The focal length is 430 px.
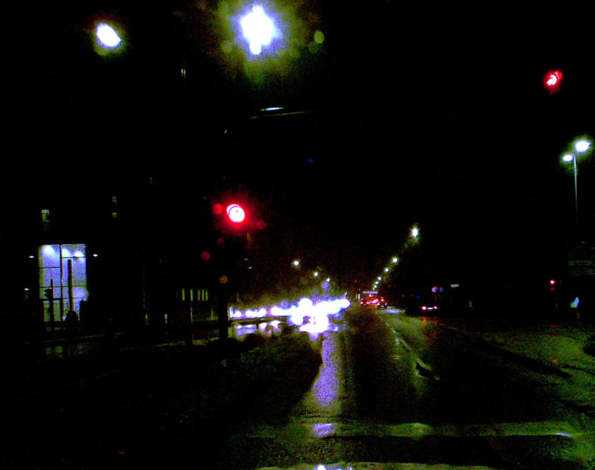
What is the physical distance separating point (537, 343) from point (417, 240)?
4521 cm

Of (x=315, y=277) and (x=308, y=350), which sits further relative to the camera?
(x=315, y=277)

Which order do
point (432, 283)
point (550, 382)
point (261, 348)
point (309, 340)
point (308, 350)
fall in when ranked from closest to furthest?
point (550, 382), point (261, 348), point (308, 350), point (309, 340), point (432, 283)

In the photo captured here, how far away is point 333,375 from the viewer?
8.64 metres

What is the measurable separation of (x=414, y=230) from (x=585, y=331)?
36.7 m

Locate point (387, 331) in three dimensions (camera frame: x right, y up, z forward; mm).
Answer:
(4408, -4570, 19941)

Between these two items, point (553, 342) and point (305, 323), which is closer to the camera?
point (553, 342)

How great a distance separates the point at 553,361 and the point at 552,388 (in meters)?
3.14

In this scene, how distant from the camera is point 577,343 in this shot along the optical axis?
41.2ft

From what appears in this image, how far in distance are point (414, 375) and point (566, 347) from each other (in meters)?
6.55

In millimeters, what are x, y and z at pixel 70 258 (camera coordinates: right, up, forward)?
(-14885, -1724, 31316)

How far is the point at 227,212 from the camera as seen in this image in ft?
30.4

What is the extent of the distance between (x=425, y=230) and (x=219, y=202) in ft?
169

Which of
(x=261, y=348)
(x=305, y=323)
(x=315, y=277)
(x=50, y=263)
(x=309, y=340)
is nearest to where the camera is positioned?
(x=261, y=348)

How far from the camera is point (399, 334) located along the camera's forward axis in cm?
1799

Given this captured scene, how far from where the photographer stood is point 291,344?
1318 cm

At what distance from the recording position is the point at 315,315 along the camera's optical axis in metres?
44.7

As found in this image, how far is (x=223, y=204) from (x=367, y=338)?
30.8 ft

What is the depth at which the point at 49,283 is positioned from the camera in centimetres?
2979

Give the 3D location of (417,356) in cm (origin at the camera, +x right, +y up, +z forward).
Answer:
(333, -328, 1118)

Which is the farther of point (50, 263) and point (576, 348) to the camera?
point (50, 263)

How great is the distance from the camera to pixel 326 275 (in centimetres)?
4212

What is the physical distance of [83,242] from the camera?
46.9 m
